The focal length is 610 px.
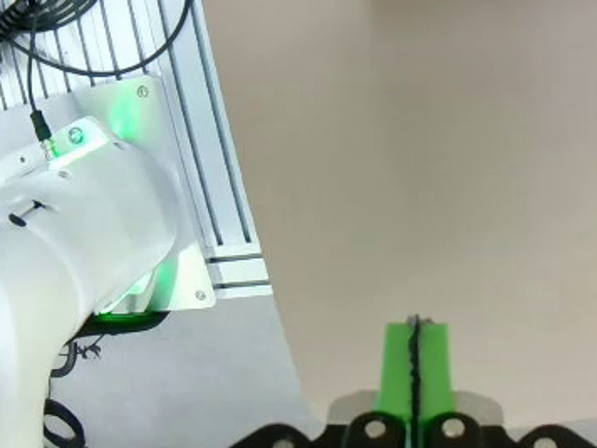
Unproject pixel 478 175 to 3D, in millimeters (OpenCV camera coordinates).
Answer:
(112, -30, 361)

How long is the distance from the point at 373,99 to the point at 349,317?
0.157 meters

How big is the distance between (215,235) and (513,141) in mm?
329

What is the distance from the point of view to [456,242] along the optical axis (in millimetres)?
383

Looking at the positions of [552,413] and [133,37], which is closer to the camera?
[552,413]

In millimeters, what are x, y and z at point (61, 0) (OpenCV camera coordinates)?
(-232, -207, 515)

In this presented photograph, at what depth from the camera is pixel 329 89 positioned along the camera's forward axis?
360mm

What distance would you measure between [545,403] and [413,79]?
0.268m

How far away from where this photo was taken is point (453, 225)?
0.378 meters

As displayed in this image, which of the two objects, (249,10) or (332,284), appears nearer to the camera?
(249,10)

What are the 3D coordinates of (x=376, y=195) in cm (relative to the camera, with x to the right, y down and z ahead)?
(5.0, -1.8, 38.1)

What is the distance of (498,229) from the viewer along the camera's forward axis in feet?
1.221

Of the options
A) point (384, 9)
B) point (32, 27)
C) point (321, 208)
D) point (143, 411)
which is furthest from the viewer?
point (143, 411)

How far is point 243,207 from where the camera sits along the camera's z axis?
57.3 centimetres

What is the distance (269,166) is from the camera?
389 mm

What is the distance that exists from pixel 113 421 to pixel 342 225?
64.92 inches

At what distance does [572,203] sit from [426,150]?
0.334 feet

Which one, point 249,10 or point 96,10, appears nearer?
point 249,10

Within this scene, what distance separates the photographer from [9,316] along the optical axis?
0.362 metres

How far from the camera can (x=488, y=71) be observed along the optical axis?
33.4 centimetres

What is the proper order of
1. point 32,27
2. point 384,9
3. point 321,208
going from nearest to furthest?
point 384,9 → point 321,208 → point 32,27

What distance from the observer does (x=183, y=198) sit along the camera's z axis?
569 mm

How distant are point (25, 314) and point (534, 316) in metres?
0.348
